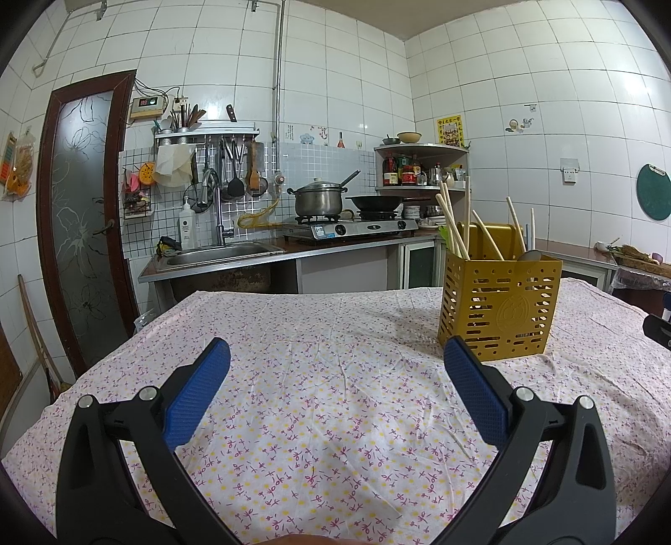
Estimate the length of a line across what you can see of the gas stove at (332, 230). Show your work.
Physical size ≈ 77.1 cm
Edge pixels: (282, 232), (417, 227)
Apparent size = sqrt((417 - 282)^2 + (232 - 227)^2) = 135 px
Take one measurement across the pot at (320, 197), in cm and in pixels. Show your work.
Physical size ≈ 17.6 cm
Edge pixels: (323, 181), (330, 216)
Apparent size = sqrt((330 - 323)^2 + (216 - 181)^2) = 36 px
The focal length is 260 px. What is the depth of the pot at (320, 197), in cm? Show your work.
Depth = focal length * physical size / apparent size = 260 * 17.6 / 36 = 127.1 cm
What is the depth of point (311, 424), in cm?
19.5
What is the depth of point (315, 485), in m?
0.13
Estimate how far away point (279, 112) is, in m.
1.37
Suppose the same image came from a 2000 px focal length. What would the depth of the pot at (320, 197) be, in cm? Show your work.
Depth = focal length * physical size / apparent size = 2000 * 17.6 / 36 = 977.8 cm
